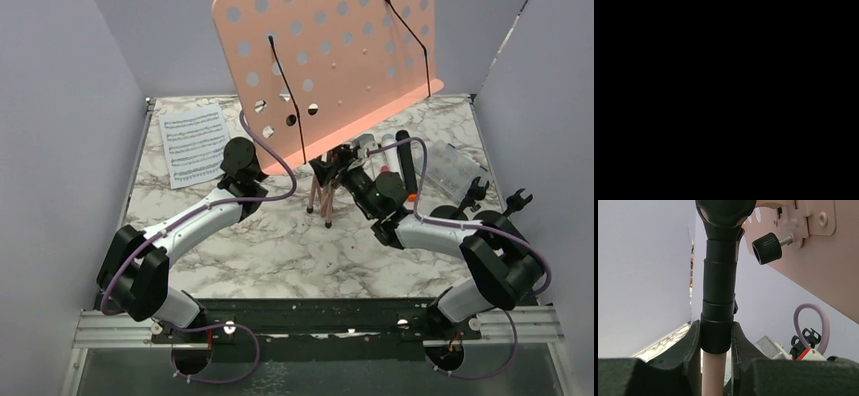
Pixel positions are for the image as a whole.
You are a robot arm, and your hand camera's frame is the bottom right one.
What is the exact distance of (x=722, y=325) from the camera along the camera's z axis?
0.129 m

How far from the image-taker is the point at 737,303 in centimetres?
79.6

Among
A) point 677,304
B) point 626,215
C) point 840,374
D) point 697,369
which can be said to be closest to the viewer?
point 840,374

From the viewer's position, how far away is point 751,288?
746 mm

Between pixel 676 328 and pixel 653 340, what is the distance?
139 mm

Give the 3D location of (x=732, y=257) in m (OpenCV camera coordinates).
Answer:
(0.003, -0.025, 0.119)

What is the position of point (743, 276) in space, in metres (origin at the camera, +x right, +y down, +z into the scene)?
(0.058, -0.084, 0.747)

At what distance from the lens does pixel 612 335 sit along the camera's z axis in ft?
1.904

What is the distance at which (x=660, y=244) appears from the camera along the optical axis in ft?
2.178

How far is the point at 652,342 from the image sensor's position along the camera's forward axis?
0.743 metres

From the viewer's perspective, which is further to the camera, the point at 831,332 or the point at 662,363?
the point at 831,332

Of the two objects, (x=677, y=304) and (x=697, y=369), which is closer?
(x=697, y=369)

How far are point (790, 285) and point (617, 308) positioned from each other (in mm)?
581

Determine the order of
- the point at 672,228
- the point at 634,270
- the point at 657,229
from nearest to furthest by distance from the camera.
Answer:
1. the point at 634,270
2. the point at 657,229
3. the point at 672,228

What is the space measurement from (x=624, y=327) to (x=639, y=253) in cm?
24.9

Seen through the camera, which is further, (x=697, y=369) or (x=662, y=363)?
(x=697, y=369)

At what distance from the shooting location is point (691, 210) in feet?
2.485

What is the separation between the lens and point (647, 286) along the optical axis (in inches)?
25.88

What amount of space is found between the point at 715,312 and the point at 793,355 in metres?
0.446

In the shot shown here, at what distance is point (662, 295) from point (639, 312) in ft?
0.383

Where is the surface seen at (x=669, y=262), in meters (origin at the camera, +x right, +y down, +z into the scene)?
(-0.231, -0.137, 0.724)

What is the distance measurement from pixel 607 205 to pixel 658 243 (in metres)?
0.195

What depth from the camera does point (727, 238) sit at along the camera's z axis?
112 millimetres
